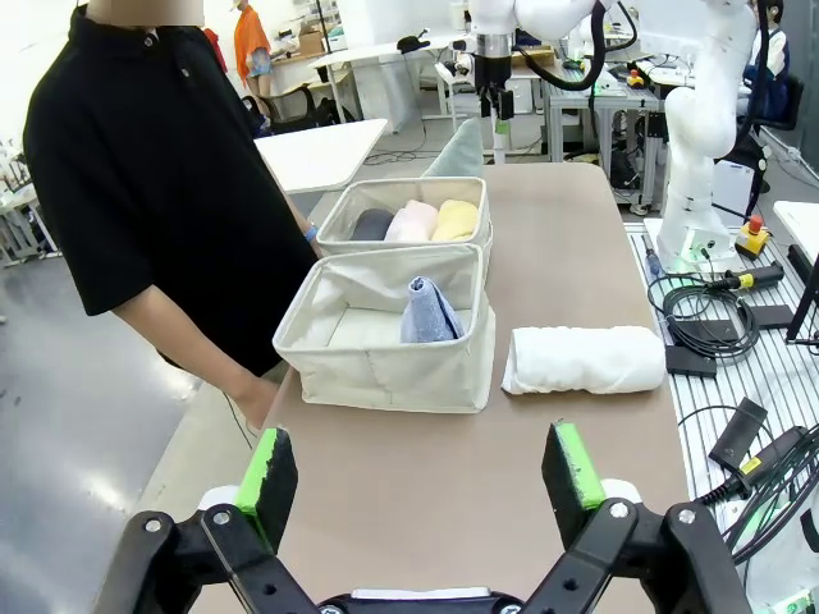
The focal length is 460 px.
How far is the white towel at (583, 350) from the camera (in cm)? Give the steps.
Physical span ~ 8.1 cm
Endpoints: (583, 329), (583, 390)
Span in pixels = 390 - 329 = 61 px
Distance = focal length * physical span / span in pixels = 460 * 8.1 / 61 = 61.1 cm
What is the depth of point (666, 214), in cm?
98.5
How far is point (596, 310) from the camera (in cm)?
72.6
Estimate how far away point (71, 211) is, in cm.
45.8
